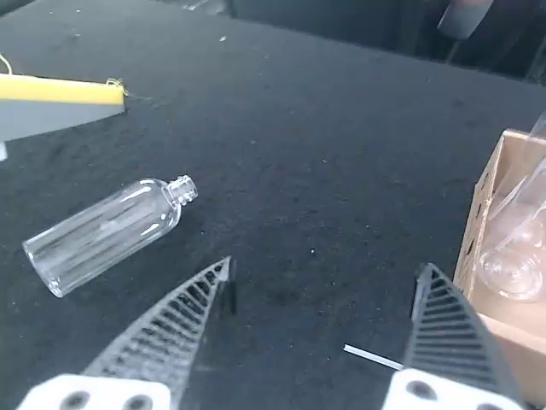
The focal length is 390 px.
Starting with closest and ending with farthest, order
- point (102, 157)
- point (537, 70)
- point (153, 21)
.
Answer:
point (102, 157) < point (153, 21) < point (537, 70)

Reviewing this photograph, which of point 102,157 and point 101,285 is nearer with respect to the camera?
point 101,285

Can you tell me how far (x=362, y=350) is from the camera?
0.218 metres

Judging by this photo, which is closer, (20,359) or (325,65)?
(20,359)

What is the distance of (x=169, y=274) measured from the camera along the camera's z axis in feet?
0.839

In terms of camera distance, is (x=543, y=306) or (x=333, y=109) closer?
(x=543, y=306)

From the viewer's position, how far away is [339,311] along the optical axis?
23.2 centimetres

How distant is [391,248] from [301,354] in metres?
0.092

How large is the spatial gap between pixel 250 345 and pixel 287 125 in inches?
7.69

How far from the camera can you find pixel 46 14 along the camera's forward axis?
542 mm

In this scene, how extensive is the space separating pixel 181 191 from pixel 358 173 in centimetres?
13.7

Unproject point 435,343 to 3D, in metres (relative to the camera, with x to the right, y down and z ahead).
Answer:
(0.039, 0.033, 0.090)

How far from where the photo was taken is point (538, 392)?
0.624 feet

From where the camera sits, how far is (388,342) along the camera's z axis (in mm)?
220

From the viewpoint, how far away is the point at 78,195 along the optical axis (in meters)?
0.309

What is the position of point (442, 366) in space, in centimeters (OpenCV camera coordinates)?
(3.7, 3.6, 8.3)

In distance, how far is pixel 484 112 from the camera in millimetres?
344

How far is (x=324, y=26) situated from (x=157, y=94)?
1.785 ft

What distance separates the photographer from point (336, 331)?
22.5 centimetres

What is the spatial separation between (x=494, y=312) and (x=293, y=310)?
0.386 feet

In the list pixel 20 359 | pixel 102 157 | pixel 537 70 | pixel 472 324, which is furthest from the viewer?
pixel 537 70

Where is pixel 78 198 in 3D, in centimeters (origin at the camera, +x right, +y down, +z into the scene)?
(-14.9, -0.1, 30.7)

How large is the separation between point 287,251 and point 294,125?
131 millimetres
